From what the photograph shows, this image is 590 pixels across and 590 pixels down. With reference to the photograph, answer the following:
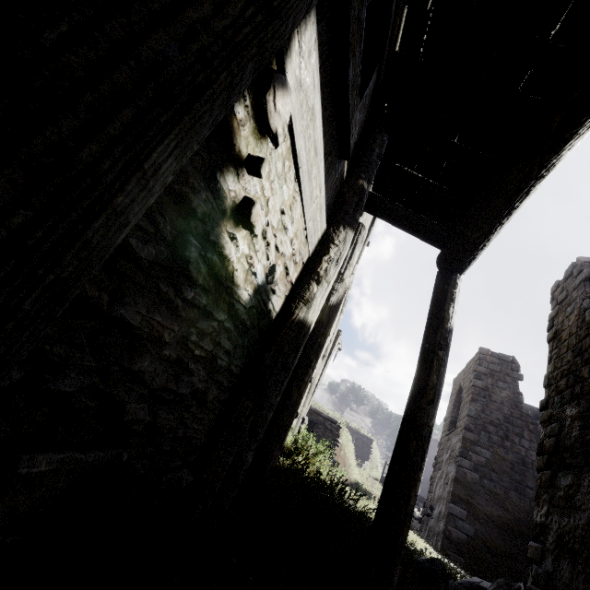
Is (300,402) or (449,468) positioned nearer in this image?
(300,402)

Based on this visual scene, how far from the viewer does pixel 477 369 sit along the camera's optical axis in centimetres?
1645

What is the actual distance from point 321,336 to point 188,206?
4048 mm

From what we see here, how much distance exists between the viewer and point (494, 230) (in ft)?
13.8

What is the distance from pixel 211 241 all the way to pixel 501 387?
19.0 m

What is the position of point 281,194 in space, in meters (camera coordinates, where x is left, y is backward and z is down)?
(0.10, -2.12, -0.72)

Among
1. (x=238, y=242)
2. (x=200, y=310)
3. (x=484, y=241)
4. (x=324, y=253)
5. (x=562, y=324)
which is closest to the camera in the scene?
(x=200, y=310)

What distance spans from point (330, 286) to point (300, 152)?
156 centimetres

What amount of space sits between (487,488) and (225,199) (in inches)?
703

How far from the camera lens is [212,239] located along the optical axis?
60.7 inches

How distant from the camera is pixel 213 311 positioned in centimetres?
179

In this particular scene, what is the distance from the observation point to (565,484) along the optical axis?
682 cm

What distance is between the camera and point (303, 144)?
2.07m

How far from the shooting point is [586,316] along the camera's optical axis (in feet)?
26.3

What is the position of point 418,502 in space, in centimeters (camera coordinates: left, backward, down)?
(-1104, -2647, 1865)

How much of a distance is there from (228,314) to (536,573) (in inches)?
391

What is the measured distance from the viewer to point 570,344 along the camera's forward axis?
856cm

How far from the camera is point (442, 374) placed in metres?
4.55

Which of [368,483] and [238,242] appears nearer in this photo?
[238,242]

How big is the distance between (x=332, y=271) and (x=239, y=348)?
56.4 inches

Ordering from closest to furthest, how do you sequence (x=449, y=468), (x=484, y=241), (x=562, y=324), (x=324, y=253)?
(x=324, y=253), (x=484, y=241), (x=562, y=324), (x=449, y=468)

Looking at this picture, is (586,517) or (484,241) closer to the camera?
(484,241)

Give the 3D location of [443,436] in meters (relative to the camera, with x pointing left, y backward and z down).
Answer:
(-9.68, -19.19, 9.20)
